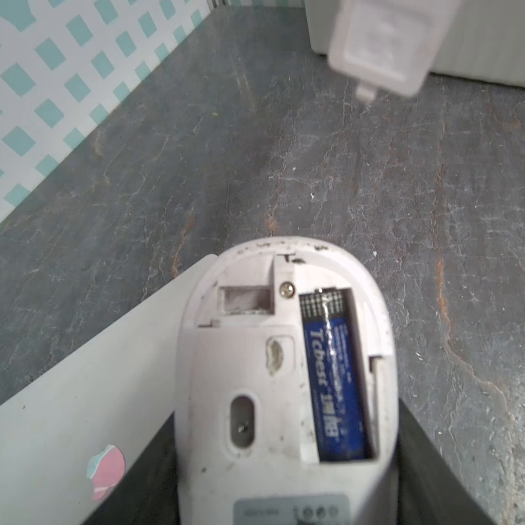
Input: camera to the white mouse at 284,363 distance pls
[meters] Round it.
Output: The camera is 0.07 meters from the white mouse at 284,363.
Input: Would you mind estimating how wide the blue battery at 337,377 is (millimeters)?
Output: Something like 12 millimeters.
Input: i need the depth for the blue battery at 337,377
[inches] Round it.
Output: About 3 inches.
